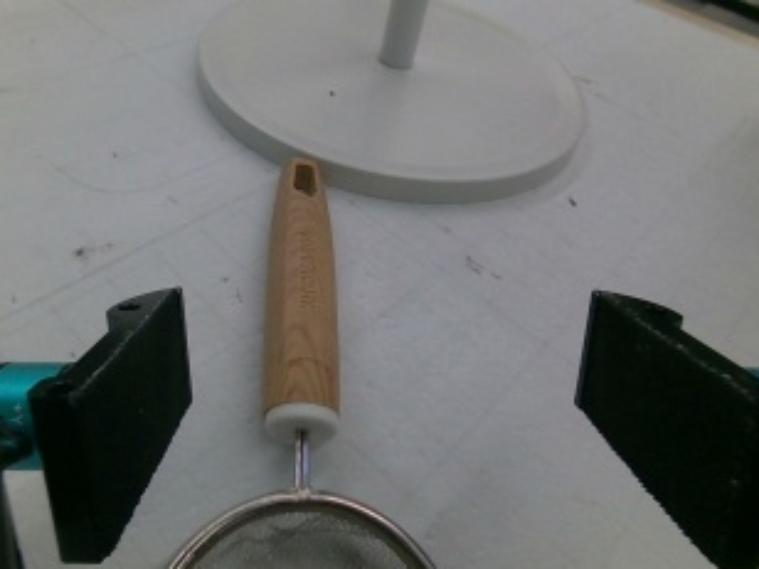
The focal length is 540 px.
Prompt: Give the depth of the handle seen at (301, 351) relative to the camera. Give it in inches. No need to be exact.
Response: About 6 inches from the camera.

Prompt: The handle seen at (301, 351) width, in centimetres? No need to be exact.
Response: I'd say 2 centimetres.

